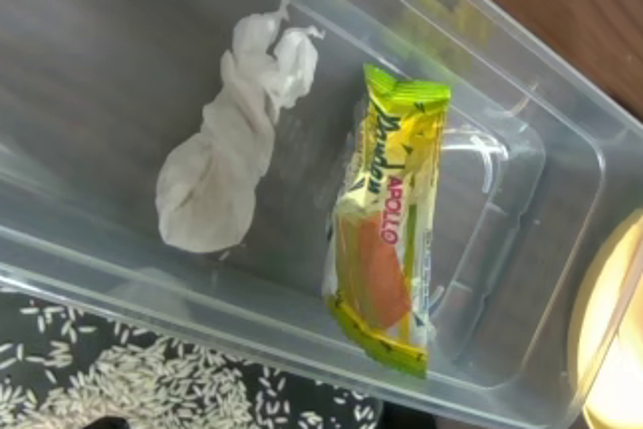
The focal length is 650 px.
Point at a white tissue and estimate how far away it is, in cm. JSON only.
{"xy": [217, 163], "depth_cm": 24.7}
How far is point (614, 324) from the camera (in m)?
0.274
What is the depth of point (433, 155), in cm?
28.3
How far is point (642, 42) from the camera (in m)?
0.391
